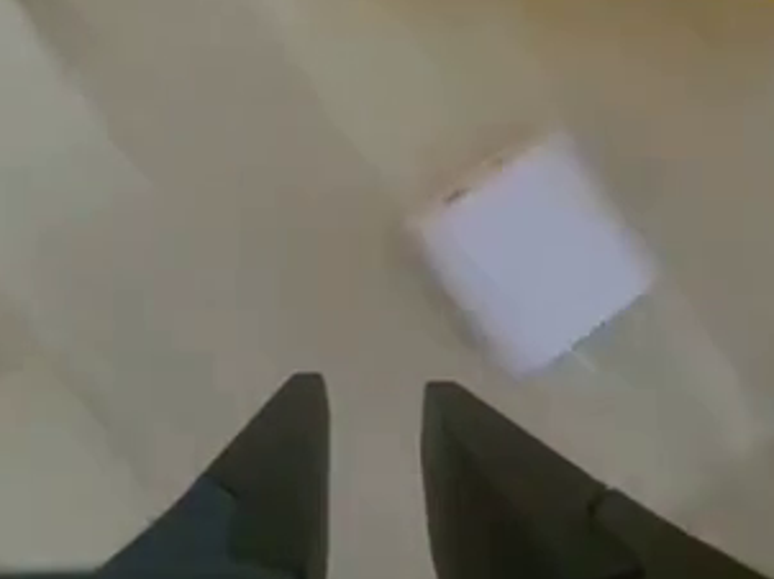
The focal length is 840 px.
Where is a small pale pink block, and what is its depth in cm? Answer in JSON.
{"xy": [539, 280], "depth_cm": 19.4}
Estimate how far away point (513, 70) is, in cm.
20.9
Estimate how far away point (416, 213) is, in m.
0.212
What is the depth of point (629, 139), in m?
0.214
